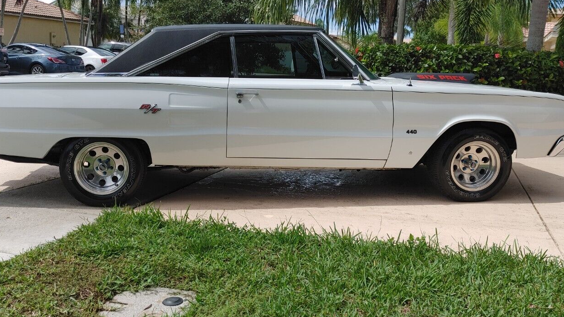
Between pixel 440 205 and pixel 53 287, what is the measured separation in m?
3.52

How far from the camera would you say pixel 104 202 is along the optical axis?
5.10 metres

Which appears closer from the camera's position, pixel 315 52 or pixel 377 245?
pixel 377 245

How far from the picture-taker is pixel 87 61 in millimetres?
21513

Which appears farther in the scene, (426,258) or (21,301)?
(426,258)

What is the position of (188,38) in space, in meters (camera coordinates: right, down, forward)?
(-0.86, -1.10, 5.18)

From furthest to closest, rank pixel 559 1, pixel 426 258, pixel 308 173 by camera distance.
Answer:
pixel 559 1
pixel 308 173
pixel 426 258

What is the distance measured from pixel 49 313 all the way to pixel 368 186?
383 cm

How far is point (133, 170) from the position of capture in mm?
5072

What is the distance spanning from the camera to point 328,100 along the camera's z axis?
5132 mm

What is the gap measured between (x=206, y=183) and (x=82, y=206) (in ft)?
4.65

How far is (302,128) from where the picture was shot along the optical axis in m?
5.13

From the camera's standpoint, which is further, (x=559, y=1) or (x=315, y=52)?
(x=559, y=1)

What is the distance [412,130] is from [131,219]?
2.60 m

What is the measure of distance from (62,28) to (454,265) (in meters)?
41.2

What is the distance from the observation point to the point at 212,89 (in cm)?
504

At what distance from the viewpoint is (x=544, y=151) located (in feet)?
18.3

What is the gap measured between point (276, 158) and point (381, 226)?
112 cm

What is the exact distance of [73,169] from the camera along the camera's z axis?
16.5ft

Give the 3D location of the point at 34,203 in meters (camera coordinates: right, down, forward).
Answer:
(-2.27, 0.41, 5.18)

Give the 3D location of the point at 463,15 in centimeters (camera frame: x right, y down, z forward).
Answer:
(425, -335, 1353)

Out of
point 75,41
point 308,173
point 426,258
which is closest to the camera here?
point 426,258

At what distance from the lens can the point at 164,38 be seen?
17.0 ft
